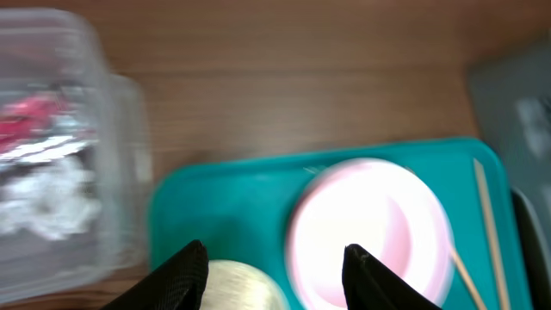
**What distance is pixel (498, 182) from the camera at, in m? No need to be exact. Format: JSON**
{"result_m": 0.34}

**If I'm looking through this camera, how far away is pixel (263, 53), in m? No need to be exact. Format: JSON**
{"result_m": 0.32}

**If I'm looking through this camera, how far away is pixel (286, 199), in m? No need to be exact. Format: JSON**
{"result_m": 0.31}

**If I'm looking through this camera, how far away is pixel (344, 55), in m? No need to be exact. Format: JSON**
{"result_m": 0.34}

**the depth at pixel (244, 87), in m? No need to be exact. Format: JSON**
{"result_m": 0.31}

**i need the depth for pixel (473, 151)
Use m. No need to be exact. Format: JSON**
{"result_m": 0.35}

